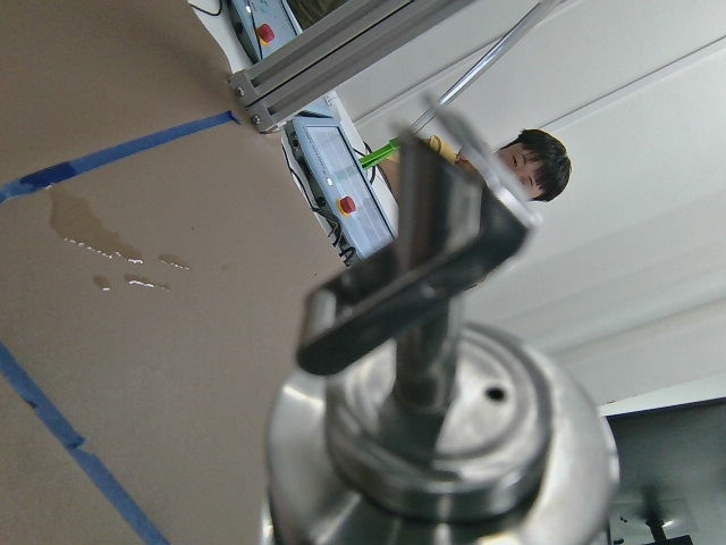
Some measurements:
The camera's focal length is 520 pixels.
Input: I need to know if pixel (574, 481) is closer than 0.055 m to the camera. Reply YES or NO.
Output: NO
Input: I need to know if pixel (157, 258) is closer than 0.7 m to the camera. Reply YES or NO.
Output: YES
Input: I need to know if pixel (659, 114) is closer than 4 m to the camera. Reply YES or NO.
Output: YES
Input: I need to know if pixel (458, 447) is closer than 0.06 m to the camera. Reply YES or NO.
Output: NO
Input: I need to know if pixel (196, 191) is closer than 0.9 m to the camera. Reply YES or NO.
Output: YES
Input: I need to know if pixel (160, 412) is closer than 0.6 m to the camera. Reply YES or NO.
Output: YES
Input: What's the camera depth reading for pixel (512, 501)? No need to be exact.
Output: 0.12 m
